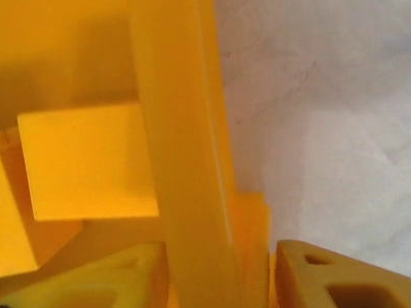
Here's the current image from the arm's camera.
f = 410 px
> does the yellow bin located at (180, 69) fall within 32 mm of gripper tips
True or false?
False.
